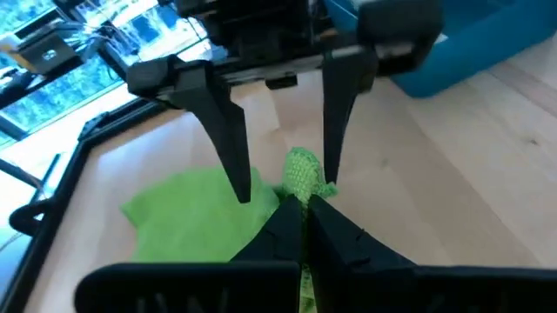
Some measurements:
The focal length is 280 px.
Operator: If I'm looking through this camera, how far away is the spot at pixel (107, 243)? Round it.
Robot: The spot at pixel (107, 243) sits about 37 cm away.
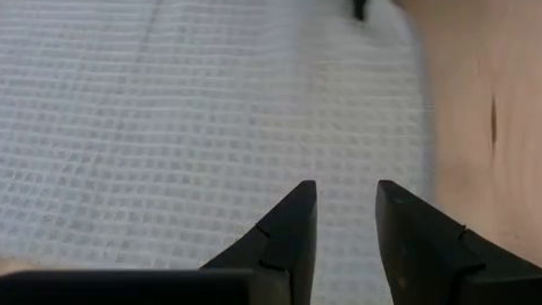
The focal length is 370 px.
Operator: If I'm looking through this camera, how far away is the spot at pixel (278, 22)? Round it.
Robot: The spot at pixel (278, 22) sits about 21 cm away.
